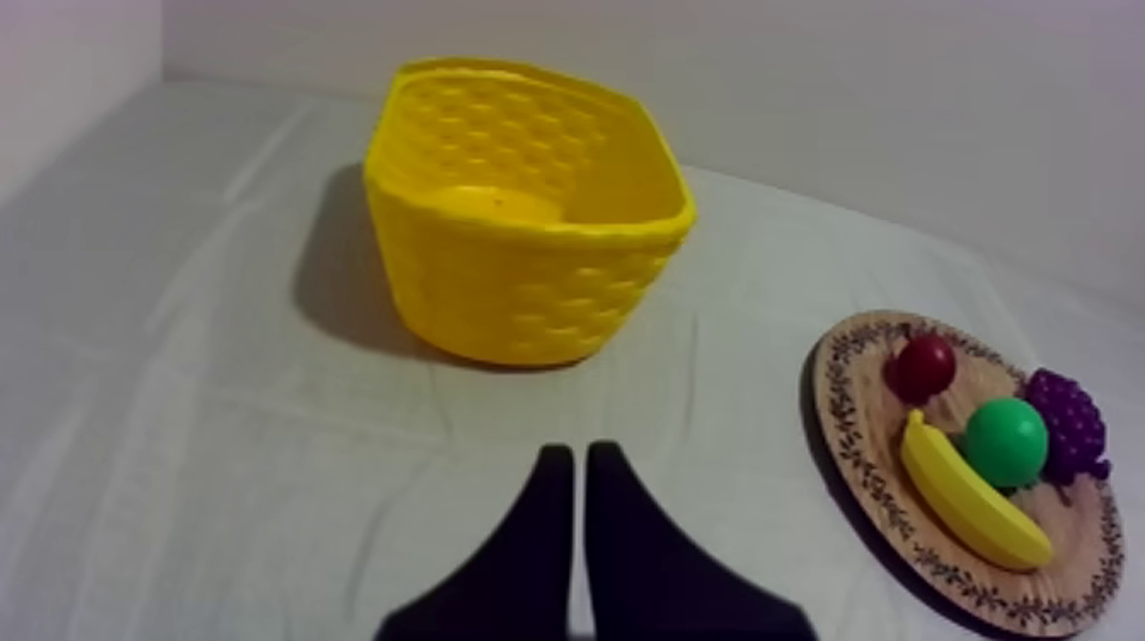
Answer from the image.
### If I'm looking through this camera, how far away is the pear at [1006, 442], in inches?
15.0 inches

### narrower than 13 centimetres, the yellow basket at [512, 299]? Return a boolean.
false

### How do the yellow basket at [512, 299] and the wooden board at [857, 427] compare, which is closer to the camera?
the yellow basket

